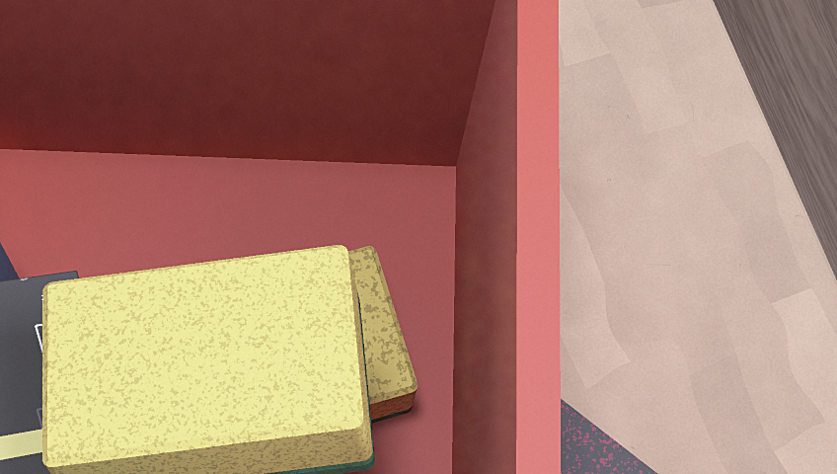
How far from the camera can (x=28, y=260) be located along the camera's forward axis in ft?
2.282

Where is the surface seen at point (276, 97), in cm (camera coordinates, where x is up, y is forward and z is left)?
(5.0, 65.2, 5.1)

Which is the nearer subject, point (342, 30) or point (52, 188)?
point (342, 30)

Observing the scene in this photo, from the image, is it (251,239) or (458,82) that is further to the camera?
(251,239)

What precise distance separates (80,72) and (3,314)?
11.8 centimetres

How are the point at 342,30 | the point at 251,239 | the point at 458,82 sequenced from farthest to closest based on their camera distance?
1. the point at 251,239
2. the point at 458,82
3. the point at 342,30

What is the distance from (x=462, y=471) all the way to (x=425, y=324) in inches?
3.23

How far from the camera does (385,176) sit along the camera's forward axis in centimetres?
71.5

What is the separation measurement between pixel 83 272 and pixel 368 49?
0.527 feet

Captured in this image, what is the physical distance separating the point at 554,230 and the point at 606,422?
0.740 feet

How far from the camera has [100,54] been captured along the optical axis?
0.618 meters

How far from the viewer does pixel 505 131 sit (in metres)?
0.522

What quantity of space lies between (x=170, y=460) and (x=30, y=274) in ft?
0.708

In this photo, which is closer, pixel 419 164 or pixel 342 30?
pixel 342 30

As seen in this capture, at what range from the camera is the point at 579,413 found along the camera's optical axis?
27.22 inches

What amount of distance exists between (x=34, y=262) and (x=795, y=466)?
0.991 ft

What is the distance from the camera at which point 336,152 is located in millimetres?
705

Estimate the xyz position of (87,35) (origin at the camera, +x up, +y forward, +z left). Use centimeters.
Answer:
(6.7, 60.2, 11.0)

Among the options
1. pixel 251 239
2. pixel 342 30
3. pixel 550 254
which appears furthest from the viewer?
pixel 251 239

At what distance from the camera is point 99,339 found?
0.511 m

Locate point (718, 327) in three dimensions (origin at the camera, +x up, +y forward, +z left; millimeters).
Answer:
(-35, 707, -117)

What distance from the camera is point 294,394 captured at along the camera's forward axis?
0.497 metres

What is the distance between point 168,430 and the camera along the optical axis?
495 millimetres
